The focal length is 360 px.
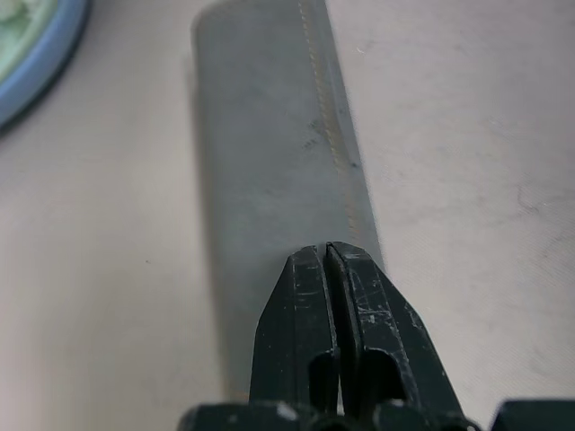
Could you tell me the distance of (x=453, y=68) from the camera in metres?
0.15

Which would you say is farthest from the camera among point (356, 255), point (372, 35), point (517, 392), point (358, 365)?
point (372, 35)

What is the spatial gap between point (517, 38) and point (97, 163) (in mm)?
192

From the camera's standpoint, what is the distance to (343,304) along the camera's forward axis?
0.230ft

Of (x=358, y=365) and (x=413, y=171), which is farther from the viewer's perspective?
(x=413, y=171)

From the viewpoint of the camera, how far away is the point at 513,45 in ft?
0.48

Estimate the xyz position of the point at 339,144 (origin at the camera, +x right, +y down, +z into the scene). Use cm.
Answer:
(1.6, -2.4, 11.1)

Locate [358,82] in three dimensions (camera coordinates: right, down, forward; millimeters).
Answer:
(30, -59, 153)

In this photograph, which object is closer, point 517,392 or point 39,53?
point 517,392

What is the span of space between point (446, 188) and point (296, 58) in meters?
0.07

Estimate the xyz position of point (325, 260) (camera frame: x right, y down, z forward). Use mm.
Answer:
(10, 11, 94)

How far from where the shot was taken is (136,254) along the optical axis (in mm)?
154

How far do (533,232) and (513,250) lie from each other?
1.0cm

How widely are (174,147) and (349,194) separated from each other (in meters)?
0.09

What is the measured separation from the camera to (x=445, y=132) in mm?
143

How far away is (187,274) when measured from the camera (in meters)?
0.15

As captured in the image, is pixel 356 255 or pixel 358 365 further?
pixel 356 255

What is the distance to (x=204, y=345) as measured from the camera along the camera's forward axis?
0.14 metres

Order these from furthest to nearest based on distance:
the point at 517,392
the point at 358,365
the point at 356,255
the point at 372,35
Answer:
the point at 372,35 → the point at 517,392 → the point at 356,255 → the point at 358,365

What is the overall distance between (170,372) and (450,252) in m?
0.12

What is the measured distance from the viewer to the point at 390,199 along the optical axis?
0.462ft

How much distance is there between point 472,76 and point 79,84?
18.3 cm

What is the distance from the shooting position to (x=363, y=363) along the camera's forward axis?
0.06 metres
